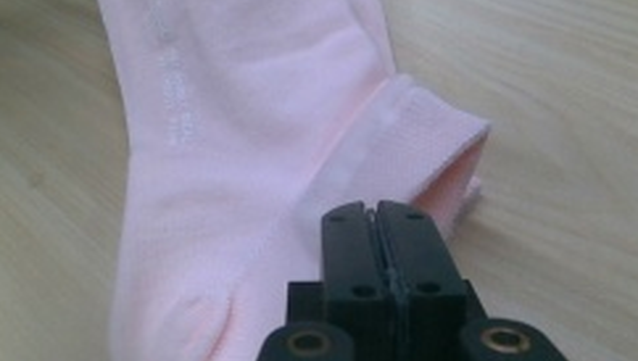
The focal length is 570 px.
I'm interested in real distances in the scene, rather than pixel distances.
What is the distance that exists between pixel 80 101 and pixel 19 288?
74 mm

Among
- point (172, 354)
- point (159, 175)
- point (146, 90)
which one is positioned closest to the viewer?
point (172, 354)

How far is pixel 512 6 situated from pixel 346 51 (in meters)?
0.06

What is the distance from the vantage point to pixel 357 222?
0.320 feet

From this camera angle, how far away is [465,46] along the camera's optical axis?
0.19 meters

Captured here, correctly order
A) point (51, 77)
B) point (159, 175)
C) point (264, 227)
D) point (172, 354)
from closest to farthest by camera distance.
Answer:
1. point (172, 354)
2. point (264, 227)
3. point (159, 175)
4. point (51, 77)

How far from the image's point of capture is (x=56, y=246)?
0.16 m

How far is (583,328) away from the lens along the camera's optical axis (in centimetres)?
12.4

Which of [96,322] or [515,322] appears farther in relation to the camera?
[96,322]

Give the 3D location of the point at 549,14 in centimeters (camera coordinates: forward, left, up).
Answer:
(19.1, -7.6, 5.4)

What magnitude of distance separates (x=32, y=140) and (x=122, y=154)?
0.04 meters

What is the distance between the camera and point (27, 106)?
20.7 cm

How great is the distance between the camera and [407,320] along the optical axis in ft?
0.25

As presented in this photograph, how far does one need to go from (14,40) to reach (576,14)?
0.21 m

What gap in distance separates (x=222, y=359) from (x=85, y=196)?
86mm

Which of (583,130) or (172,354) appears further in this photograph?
(583,130)

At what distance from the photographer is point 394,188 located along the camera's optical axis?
0.12m

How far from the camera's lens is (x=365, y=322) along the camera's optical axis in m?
0.08

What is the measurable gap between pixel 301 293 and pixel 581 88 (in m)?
0.12

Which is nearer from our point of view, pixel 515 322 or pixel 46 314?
pixel 515 322

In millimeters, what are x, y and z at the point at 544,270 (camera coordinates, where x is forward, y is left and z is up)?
(134, -53, -21)

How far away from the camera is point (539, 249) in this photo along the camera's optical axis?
13.8 cm

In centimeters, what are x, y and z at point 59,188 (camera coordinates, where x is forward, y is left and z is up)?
(17.8, 8.1, -0.3)
